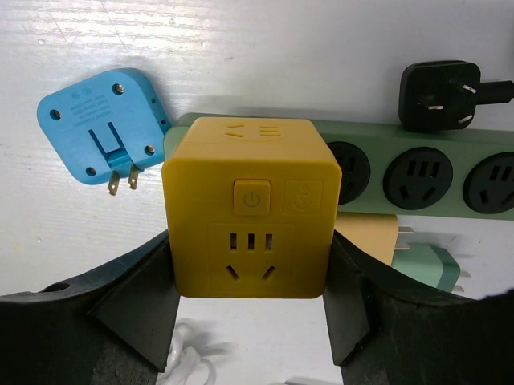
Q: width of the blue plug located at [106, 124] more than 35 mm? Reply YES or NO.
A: YES
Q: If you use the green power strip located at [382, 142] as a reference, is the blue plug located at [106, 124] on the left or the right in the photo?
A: left
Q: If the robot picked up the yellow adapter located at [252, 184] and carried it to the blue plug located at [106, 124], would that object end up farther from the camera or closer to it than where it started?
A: farther
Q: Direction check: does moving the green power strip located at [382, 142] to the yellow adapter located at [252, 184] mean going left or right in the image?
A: left
